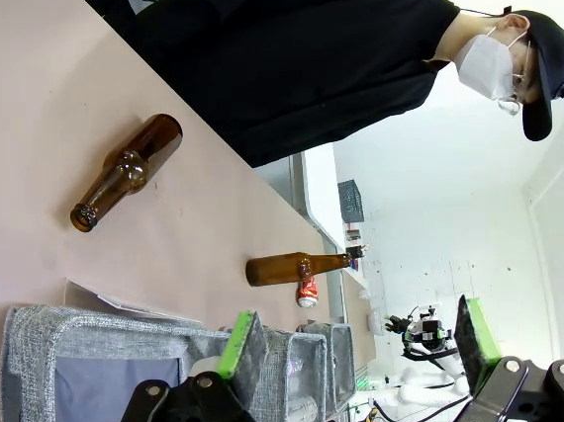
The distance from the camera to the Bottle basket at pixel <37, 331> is 195 millimeters.
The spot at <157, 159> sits 394 millimeters from the camera.
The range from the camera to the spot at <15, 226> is 247 millimeters.
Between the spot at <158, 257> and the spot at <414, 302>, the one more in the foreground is the spot at <158, 257>.
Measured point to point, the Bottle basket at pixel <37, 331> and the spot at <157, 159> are 245 millimeters apart.
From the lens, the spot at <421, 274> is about 3495 millimeters away.
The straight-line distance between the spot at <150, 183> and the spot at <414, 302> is 3482 millimeters.
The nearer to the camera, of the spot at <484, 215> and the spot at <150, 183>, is the spot at <150, 183>.
